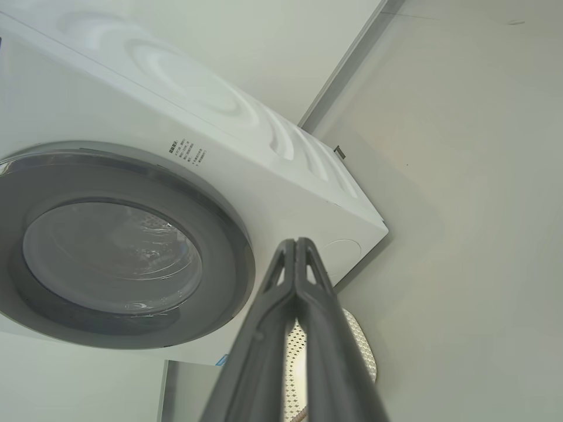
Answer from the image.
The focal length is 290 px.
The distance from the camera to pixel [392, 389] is 0.48 metres.
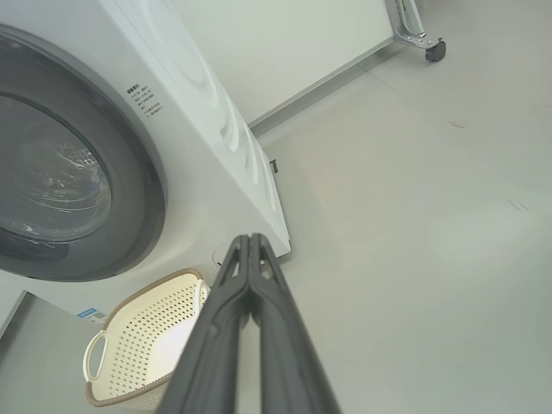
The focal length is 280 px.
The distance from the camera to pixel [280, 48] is 0.95 metres.
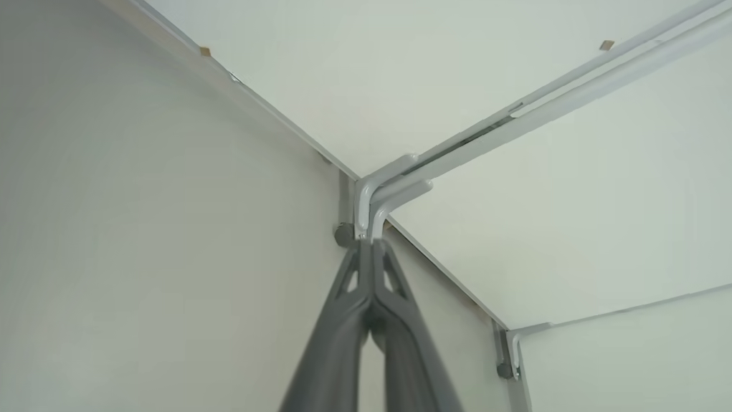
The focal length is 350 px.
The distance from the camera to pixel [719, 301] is 1.02 metres.
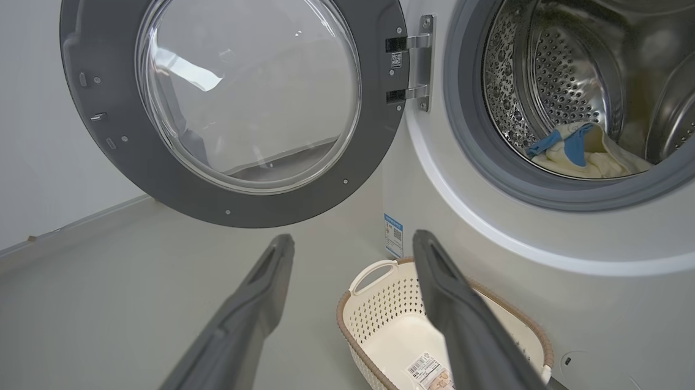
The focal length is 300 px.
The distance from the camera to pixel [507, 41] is 0.59 metres.
